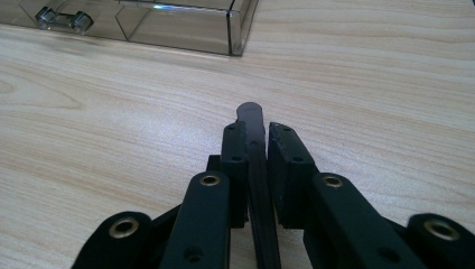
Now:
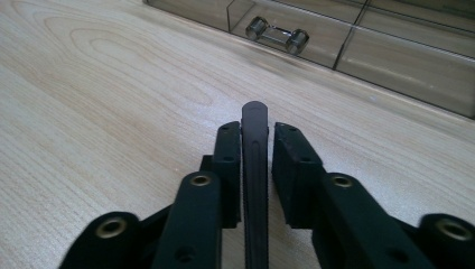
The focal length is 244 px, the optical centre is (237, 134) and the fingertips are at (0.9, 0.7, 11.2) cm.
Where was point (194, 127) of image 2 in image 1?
out of view
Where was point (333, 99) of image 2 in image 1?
[123, 64]
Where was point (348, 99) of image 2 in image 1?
[137, 61]
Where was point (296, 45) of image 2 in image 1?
[77, 25]
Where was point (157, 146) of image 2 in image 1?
out of view
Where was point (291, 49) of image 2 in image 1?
[77, 30]
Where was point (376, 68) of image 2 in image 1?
[164, 34]
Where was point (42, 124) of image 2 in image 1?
out of view
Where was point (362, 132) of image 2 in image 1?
[142, 84]
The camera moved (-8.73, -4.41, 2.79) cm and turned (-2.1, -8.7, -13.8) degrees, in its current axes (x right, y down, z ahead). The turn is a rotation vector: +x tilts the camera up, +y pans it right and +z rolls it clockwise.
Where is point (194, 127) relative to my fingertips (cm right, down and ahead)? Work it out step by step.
In image 1: out of view, so can't triangulate
Depth by eye ≈ 12.7 cm
Right of the camera = (x − centre x) × depth ÷ focal length = (194 − 237) × 12.7 ÷ 244 = -2.2 cm
Down from the camera = (y − centre y) × depth ÷ focal length = (127 − 134) × 12.7 ÷ 244 = -0.4 cm
From the fingertips = (right, down, depth) − fingertips = (-2.2, -0.4, 12.7) − (0.9, 0.7, 11.2) = (-3.1, -1.1, 1.5) cm
Between the fingers? no
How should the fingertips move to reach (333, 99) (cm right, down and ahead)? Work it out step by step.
In image 1: (123, 64)
Lens distortion: small
Corrected for the turn = (123, 64) rotated by (2.1, 8.7, 13.8) degrees = (184, 38)
Shift in x = 184 − 333 = -149 px
Pixels from centre = 184 − 237 = -53 px
Depth = (focal length × move right − pixels from centre × move ahead) ÷ shift = (244 × (-8.73) − (-53) × 2.79) ÷ (-149) = (-2130.12 − (-147.87)) ÷ (-149) = -1982.25 ÷ (-149) = 13.3 cm
Right of the camera = (x − centre x) × depth ÷ focal length = (333 − 237) × 13.3 ÷ 244 = 5.2 cm
Down from the camera = (y − centre y) × depth ÷ focal length = (99 − 134) × 13.3 ÷ 244 = -1.9 cm
From the fingertips = (right, down, depth) − fingertips = (5.2, -1.9, 13.3) − (0.9, 0.7, 11.2) = (4.3, -2.6, 2.1) cm
Between the fingers? no
